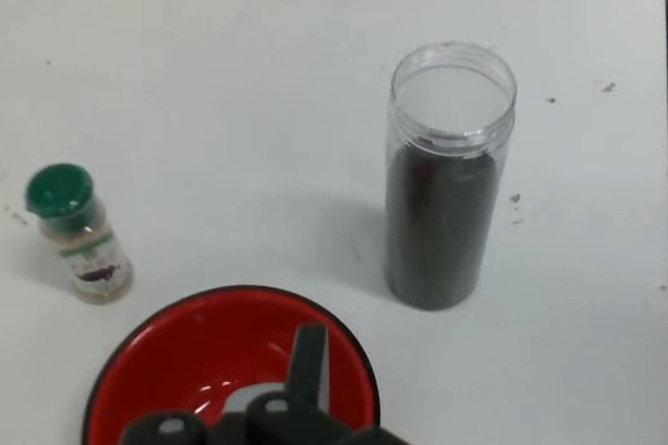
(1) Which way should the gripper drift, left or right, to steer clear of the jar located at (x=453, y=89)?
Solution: left
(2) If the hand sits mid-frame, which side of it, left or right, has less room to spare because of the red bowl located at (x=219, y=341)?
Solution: left
